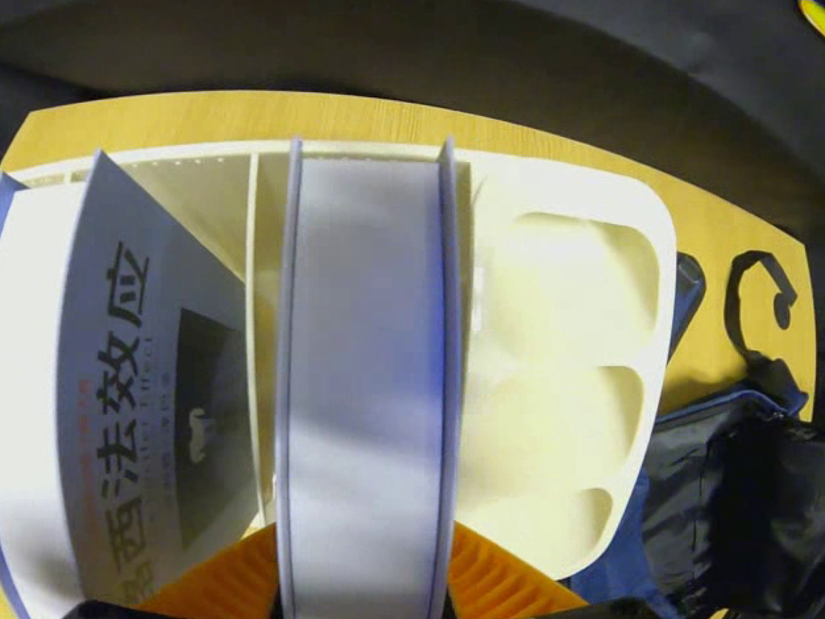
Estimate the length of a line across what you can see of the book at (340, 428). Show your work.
Real size ≈ 4.1 cm
Opposite edges: (275, 426), (458, 433)
Size in the image = √((458 - 275)² + (433 - 426)²) = 183 px
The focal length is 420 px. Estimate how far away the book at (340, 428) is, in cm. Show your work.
Distance from the camera = focal length × real size / size in the image = 420 × 4.1 / 183 = 9.4 cm
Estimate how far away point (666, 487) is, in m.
0.279
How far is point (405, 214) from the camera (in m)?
0.096
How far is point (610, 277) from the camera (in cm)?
14.0
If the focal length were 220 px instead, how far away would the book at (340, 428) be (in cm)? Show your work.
Distance from the camera = focal length × real size / size in the image = 220 × 4.1 / 183 = 4.9 cm
